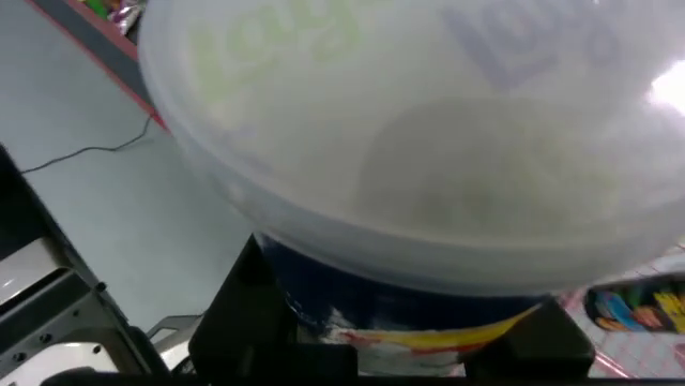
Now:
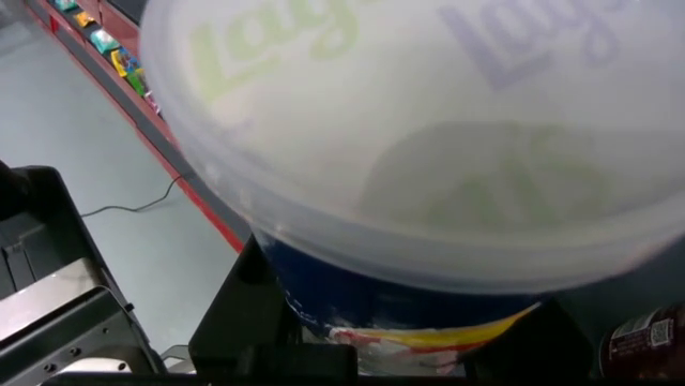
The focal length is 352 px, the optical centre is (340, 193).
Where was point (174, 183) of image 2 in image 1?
[151, 120]
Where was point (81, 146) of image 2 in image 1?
[48, 91]
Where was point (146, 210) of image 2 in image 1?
[125, 149]
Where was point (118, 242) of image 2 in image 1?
[99, 181]
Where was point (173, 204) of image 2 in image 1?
[154, 141]
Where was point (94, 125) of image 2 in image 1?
[59, 70]
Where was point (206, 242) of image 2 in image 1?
[186, 175]
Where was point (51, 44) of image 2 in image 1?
out of view
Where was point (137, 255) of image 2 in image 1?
[120, 192]
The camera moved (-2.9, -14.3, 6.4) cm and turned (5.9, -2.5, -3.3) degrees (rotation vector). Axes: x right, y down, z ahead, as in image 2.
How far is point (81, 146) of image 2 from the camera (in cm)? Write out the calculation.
In image 1: (48, 91)
Lens distortion: small
Without the rotation = (48, 91) rotated by (-5.9, 2.5, 3.3) degrees = (85, 117)
Disparity in y = 117 - 146 = -29 px
Pixels from centre = 117 - 193 = -76 px
Depth = (focal length * move down - pixels from centre * move ahead) / disparity = (352 * (-14.3) - (-76) * 6.4) / (-29) = (-5033.6 - (-486.4)) / (-29) = -4547.2 / (-29) = 156.8 cm
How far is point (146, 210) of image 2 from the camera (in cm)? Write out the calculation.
In image 1: (125, 149)
Lens distortion: small
Without the rotation = (125, 149) rotated by (-5.9, 2.5, 3.3) degrees = (149, 175)
Disparity in y = 175 - 210 = -35 px
Pixels from centre = 175 - 193 = -18 px
Depth = (focal length * move down - pixels from centre * move ahead) / disparity = (352 * (-14.3) - (-18) * 6.4) / (-35) = (-5033.6 - (-115.2)) / (-35) = -4918.4 / (-35) = 140.5 cm
